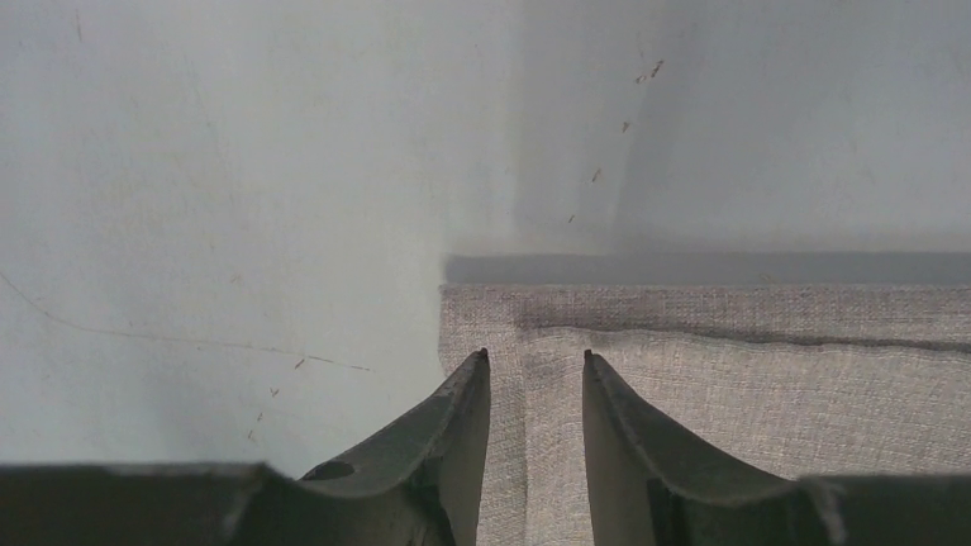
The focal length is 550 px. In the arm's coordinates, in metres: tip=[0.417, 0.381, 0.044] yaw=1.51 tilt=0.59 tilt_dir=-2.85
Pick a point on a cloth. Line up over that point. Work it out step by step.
Cloth: pixel (928, 389)
Spot straight below the gripper: (548, 340)
Offset right in the image ≈ 0.108 m
Offset up in the image ≈ -0.008 m
Image right, in the arm's axes = (cos(yaw), sin(yaw)) = (cos(1.51), sin(1.51)) = (0.061, 0.998)
Image up, in the arm's axes = (-sin(yaw), cos(yaw)) = (-0.998, 0.061)
Move = offset right × image right + offset up × image up = 0.108 × (0.061, 0.998) + (-0.008) × (-0.998, 0.061) = (0.015, 0.107) m
Goal = tip + move = (0.417, 0.381) + (0.015, 0.107) = (0.432, 0.488) m
Length of the move = √(0.015² + 0.107²) = 0.108 m
Lined up to begin with (within 0.02 m)? 0.108 ≥ 0.02, so no
